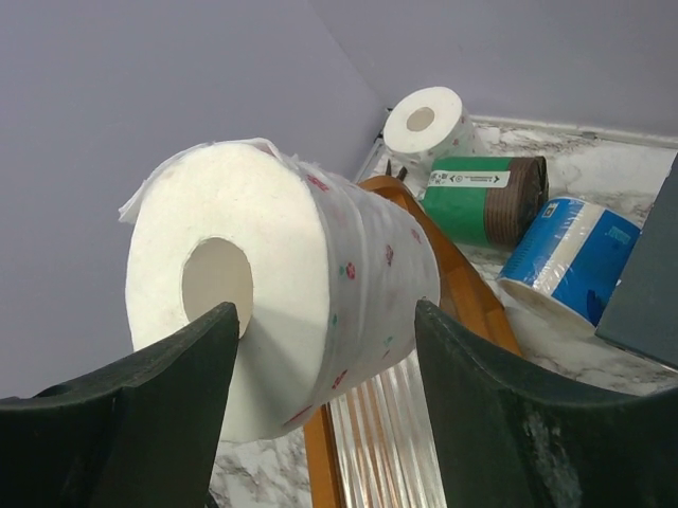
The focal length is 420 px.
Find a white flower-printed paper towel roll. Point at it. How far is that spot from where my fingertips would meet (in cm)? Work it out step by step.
Where the fingertips would meet: at (324, 311), depth ≈ 14.9 cm
White flower-printed paper towel roll: at (429, 127), depth ≈ 53.1 cm
Ahead = object depth - fingertip depth = 53.1 - 14.9 = 38.2 cm
Right of the fingertips ≈ 11.8 cm
Down from the fingertips ≈ -18.5 cm
Straight-line distance = √(ahead² + right² + down²) = √(38.2² + 11.8² + (-18.5)²) = 44.1 cm
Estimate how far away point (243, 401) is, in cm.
14.9
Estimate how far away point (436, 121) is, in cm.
52.9
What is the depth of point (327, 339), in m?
0.138
